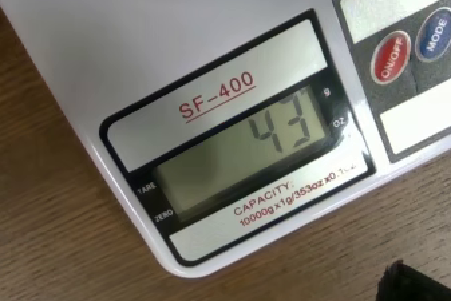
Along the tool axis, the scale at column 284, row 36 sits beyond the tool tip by 48mm.
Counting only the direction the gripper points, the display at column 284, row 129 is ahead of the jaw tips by 45mm.
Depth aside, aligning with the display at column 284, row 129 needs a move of 31mm right and 16mm up.
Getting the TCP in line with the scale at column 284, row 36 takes 29mm right and 43mm up.
